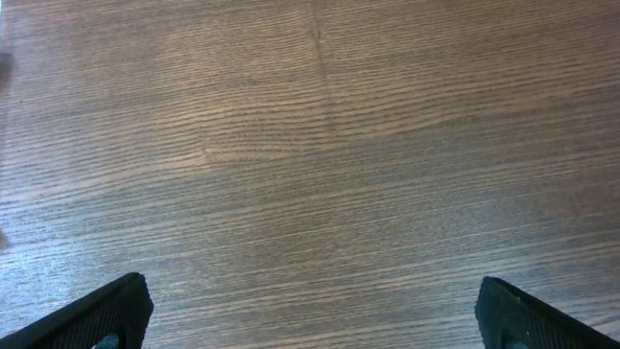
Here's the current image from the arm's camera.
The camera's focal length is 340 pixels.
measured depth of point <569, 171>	188mm.
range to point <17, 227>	177mm.
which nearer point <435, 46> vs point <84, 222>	Point <84, 222>.
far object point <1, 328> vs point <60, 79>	Point <60, 79>.
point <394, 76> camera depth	205mm.
